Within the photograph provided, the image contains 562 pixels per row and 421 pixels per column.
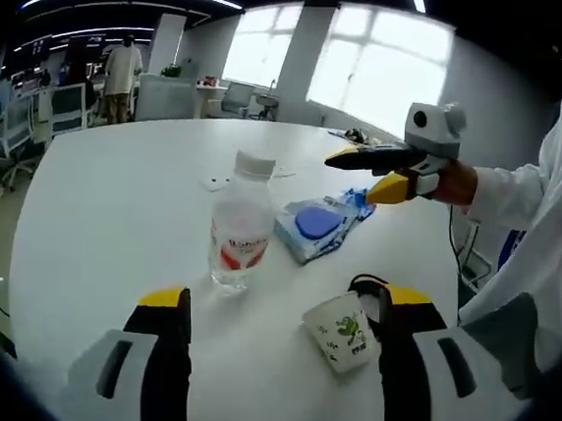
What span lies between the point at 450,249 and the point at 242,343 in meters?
0.67

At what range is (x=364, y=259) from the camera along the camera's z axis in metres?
0.37

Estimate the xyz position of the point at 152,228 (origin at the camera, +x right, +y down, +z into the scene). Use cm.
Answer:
(-20.2, 3.0, 28.1)

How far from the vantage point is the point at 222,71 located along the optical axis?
3664mm

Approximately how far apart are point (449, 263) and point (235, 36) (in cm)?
496.1

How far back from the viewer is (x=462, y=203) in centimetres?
21.5

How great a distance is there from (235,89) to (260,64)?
0.95 metres

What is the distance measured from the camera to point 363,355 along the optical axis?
6.13 inches

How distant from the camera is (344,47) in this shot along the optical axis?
6.833 ft

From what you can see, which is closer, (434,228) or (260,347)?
(260,347)

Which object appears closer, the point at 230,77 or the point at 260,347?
the point at 260,347

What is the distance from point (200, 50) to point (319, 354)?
20.009 ft

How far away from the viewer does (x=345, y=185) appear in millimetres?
648

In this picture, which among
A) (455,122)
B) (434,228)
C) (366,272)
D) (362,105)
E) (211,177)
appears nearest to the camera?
(455,122)

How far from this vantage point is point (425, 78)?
159.3 centimetres

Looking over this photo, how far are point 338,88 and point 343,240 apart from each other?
2683 mm

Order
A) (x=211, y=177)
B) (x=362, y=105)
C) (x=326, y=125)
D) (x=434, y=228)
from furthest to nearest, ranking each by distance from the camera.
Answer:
(x=326, y=125), (x=362, y=105), (x=434, y=228), (x=211, y=177)

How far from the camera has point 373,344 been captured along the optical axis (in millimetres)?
168

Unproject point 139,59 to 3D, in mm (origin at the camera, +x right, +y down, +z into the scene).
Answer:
(-1682, -1721, 1483)

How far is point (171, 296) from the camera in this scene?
0.09 metres

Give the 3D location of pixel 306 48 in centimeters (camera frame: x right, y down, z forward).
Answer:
(36.4, -242.0, 239.3)

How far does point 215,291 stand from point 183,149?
0.47 metres

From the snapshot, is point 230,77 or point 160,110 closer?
point 160,110
